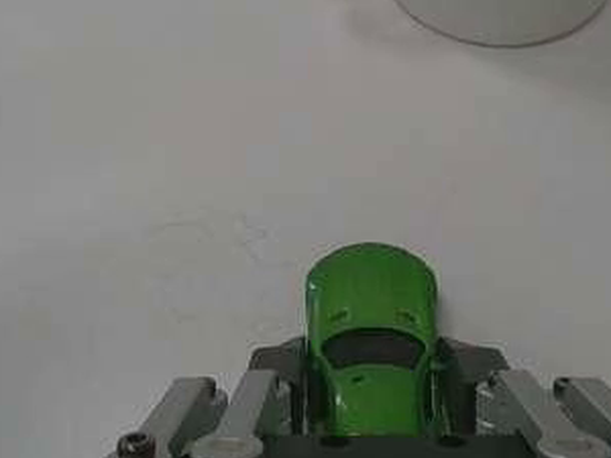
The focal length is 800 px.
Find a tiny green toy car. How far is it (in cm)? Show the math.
Pixel: (373, 338)
Endpoints: (307, 343), (436, 337)
Size in pixels = √((436 − 307)² + (343 − 337)²) = 129 px
True size ≈ 3.3 cm
Distance = focal length × true size / size in pixels = 800 × 3.3 / 129 = 20.5 cm
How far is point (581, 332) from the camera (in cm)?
23.4
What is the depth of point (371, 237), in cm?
25.3
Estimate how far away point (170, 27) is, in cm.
30.3
